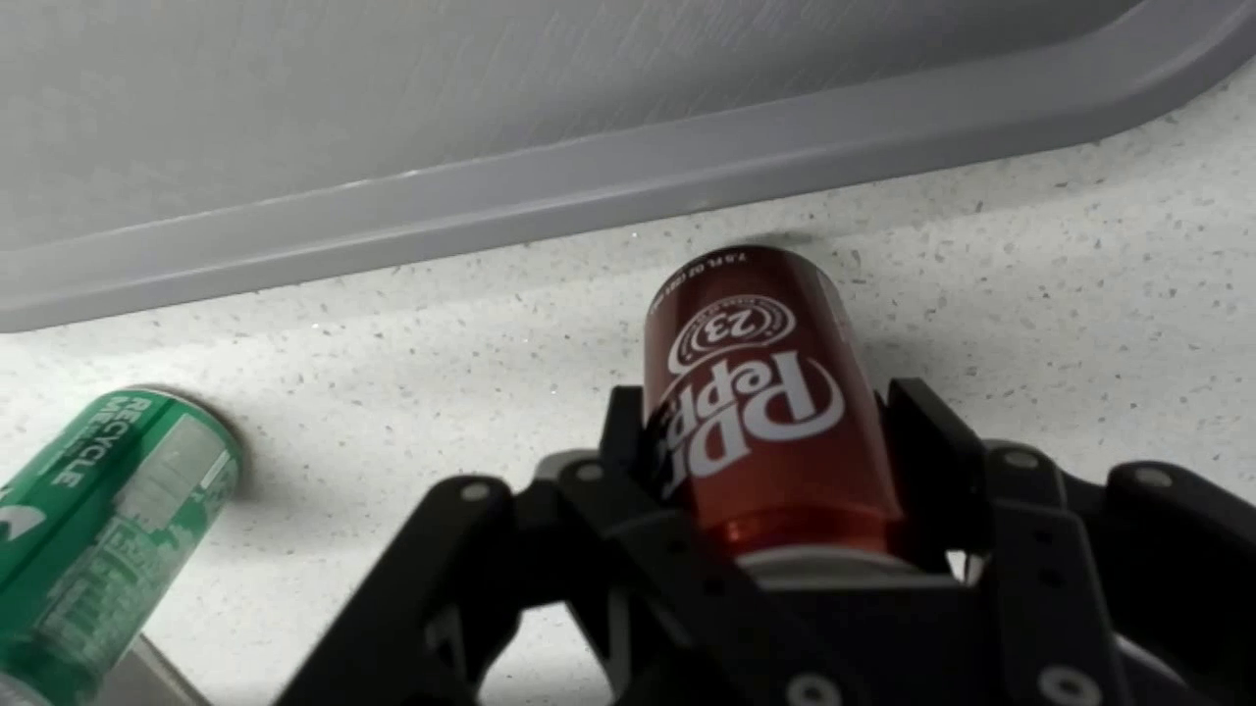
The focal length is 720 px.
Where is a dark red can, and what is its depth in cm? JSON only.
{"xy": [765, 415], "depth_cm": 13.7}
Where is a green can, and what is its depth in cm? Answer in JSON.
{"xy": [111, 503], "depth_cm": 21.5}
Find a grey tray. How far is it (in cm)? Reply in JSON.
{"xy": [368, 135], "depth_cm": 19.5}
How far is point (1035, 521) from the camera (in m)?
0.10
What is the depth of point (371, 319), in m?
0.23
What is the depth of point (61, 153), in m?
0.20
